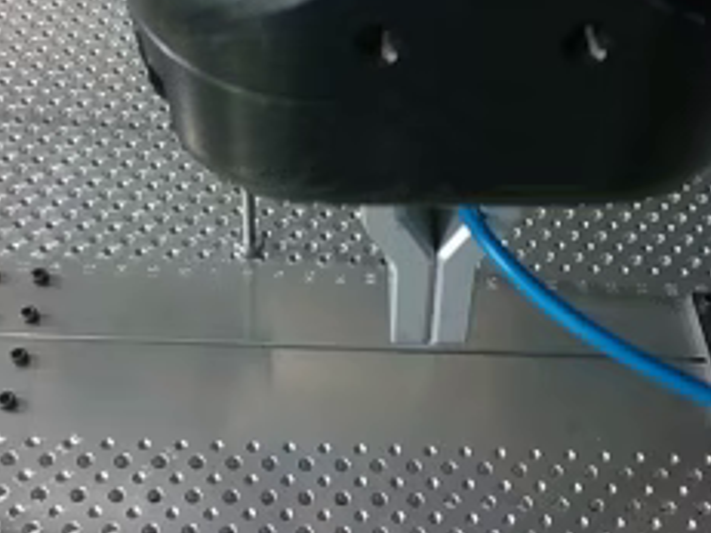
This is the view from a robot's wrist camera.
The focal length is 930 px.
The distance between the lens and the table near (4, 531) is 484 mm.
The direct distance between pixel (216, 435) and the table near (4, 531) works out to 119 mm.
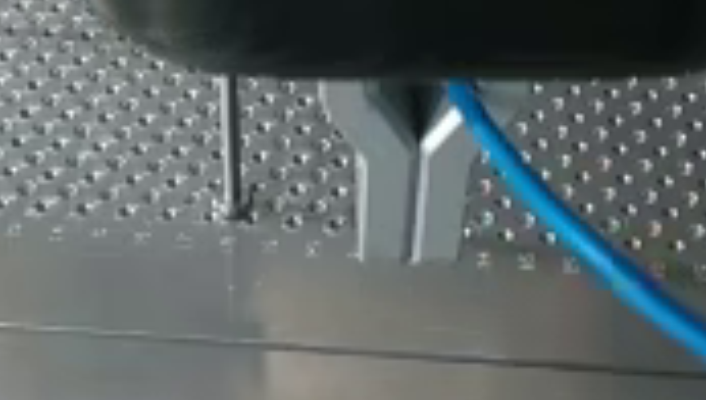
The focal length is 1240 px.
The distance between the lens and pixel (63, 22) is 668 mm.
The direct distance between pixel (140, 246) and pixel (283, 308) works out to 74 mm.
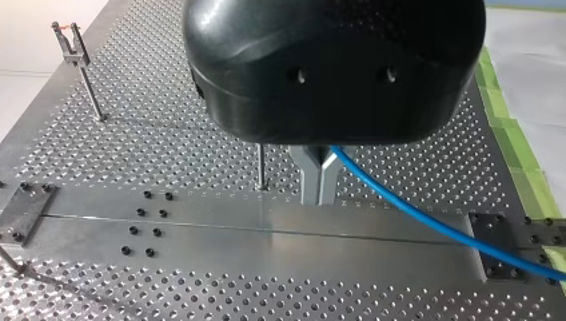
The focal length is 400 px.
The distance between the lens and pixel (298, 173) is 614 mm.
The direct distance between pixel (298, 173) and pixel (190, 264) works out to 208 mm.
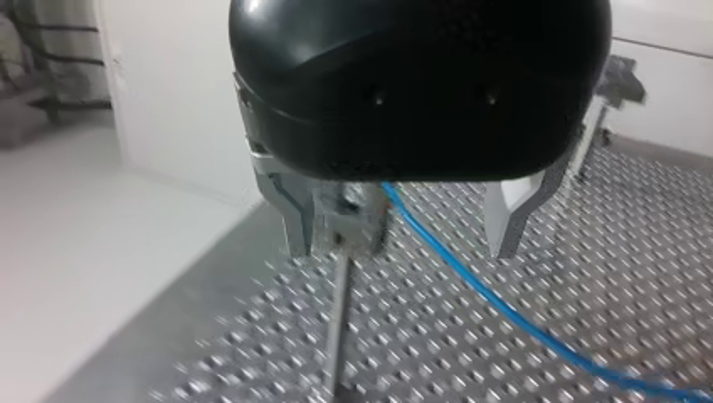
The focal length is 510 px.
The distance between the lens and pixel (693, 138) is 1020 mm.
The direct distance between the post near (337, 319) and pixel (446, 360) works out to 98 mm.
